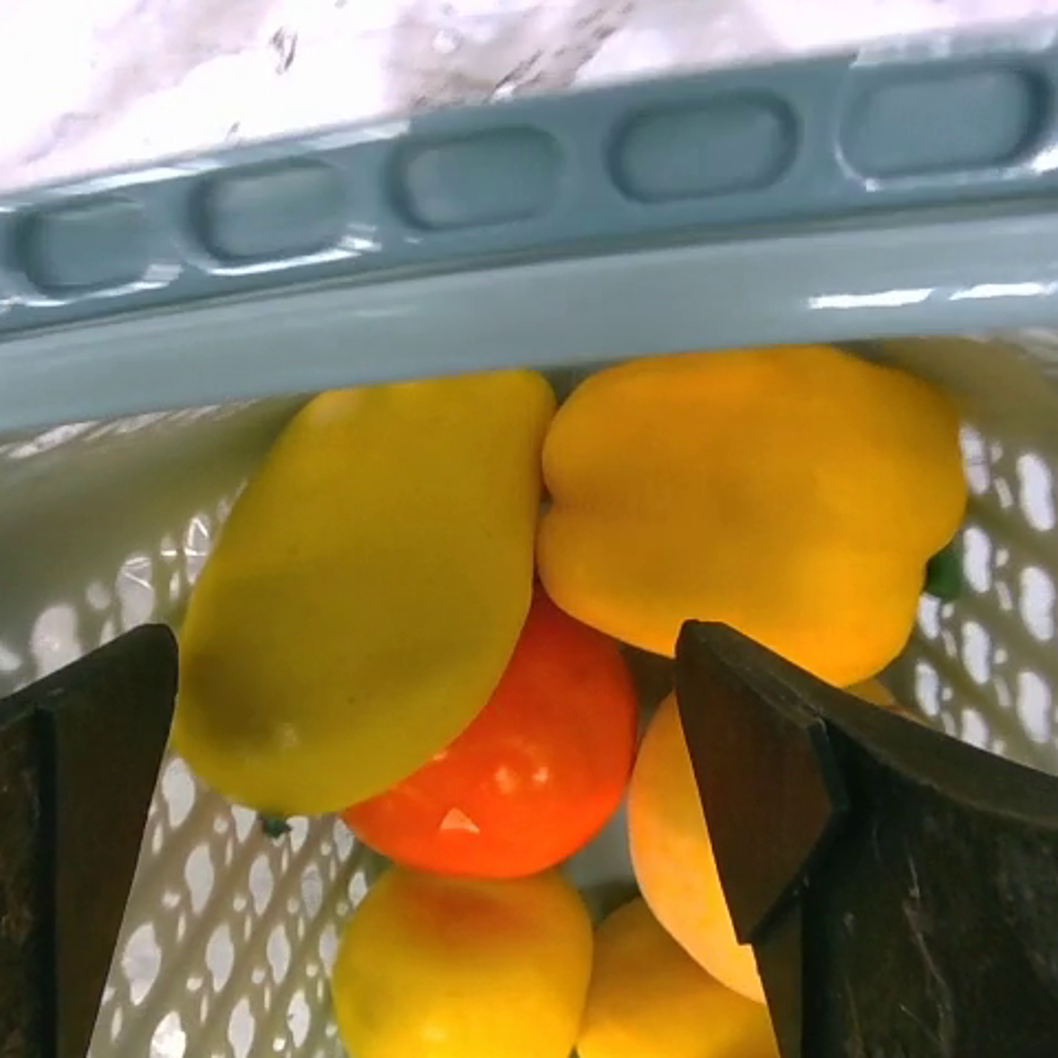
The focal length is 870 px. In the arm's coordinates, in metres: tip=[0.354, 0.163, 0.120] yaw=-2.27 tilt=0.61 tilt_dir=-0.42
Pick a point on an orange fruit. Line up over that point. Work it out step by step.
Orange fruit: at (505, 761)
Where the gripper would land: (425, 639)
Offset right in the picture ≈ 0.012 m
Offset up in the picture ≈ -0.037 m
Picture right, in the arm's axes = (cos(yaw), sin(yaw)) = (cos(-2.27), sin(-2.27)) = (-0.644, -0.765)
Picture up, in the arm's axes = (-sin(yaw), cos(yaw)) = (0.765, -0.644)
Move = offset right * picture right + offset up * picture up = 0.012 * (-0.644, -0.765) + (-0.037) * (0.765, -0.644) = (-0.036, 0.015) m
Target = tip + move = (0.354, 0.163) + (-0.036, 0.015) = (0.318, 0.178) m
Distance to move = sqrt((-0.036)^2 + 0.015^2) = 0.039 m
Lined up before moving (within 0.02 m)? 0.039 >= 0.02, so no
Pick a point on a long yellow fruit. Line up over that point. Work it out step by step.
Long yellow fruit: at (362, 585)
Where the gripper would land: (425, 639)
Offset right in the picture ≈ -0.009 m
Offset up in the picture ≈ 0.011 m
Picture right, in the arm's axes = (cos(yaw), sin(yaw)) = (cos(-2.27), sin(-2.27)) = (-0.644, -0.765)
Picture up, in the arm's axes = (-sin(yaw), cos(yaw)) = (0.765, -0.644)
Move = offset right * picture right + offset up * picture up = -0.009 * (-0.644, -0.765) + 0.011 * (0.765, -0.644) = (0.014, 0.000) m
Target = tip + move = (0.354, 0.163) + (0.014, 0.000) = (0.368, 0.163) m
Distance to move = sqrt(0.014^2 + 0.000^2) = 0.014 m
Lined up before moving (within 0.02 m)? 0.014 < 0.02, so yes
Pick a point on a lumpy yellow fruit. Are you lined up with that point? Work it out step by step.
Lumpy yellow fruit: at (759, 508)
Where the gripper would land: (425, 639)
Offset right in the picture ≈ 0.058 m
Offset up in the picture ≈ 0.018 m
Picture right, in the arm's axes = (cos(yaw), sin(yaw)) = (cos(-2.27), sin(-2.27)) = (-0.644, -0.765)
Picture up, in the arm's axes = (-sin(yaw), cos(yaw)) = (0.765, -0.644)
Move = offset right * picture right + offset up * picture up = 0.058 * (-0.644, -0.765) + 0.018 * (0.765, -0.644) = (-0.024, -0.056) m
Target = tip + move = (0.354, 0.163) + (-0.024, -0.056) = (0.330, 0.107) m
Distance to move = sqrt((-0.024)^2 + (-0.056)^2) = 0.061 m
Lined up (within 0.02 m)? 0.061 >= 0.02, so no
